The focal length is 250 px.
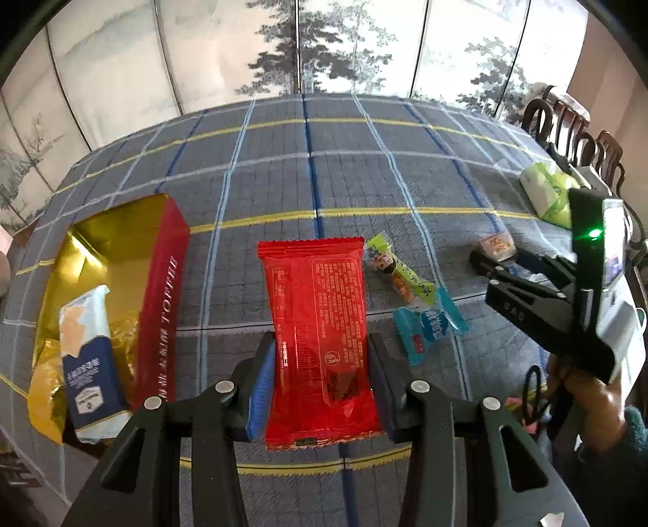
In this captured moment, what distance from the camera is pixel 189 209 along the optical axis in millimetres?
249

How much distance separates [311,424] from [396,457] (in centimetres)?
9.3

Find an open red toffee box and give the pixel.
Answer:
(162, 284)

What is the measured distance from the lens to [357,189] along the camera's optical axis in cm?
26.3

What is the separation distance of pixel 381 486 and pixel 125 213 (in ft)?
1.118

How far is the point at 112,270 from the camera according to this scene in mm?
209

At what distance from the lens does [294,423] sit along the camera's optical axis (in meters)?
0.097

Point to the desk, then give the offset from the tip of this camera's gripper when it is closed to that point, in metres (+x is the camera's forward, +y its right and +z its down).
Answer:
(405, 183), offset (0.144, 0.099, -0.146)

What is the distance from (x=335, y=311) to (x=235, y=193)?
0.206 metres

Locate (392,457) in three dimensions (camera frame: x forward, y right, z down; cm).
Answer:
(13.6, 4.9, 12.8)

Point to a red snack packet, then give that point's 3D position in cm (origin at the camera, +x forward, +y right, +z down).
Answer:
(320, 320), at (11.7, -0.1, 2.2)

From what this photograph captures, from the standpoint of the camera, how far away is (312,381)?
0.344 feet

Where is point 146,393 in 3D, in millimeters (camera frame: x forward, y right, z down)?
(118, -115, 76)

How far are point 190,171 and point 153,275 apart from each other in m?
0.202

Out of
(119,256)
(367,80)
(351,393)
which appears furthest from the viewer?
(367,80)

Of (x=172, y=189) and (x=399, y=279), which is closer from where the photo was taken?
(x=399, y=279)

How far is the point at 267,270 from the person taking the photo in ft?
0.424

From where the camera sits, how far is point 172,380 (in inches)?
6.16

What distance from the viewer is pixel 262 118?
359 millimetres

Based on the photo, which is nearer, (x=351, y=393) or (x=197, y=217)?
(x=351, y=393)

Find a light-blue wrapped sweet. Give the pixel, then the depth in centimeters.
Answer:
(429, 328), 16.4 centimeters

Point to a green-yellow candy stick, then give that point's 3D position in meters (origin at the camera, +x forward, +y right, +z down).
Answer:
(399, 276), at (0.195, 0.062, 0.001)

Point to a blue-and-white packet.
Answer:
(87,357)
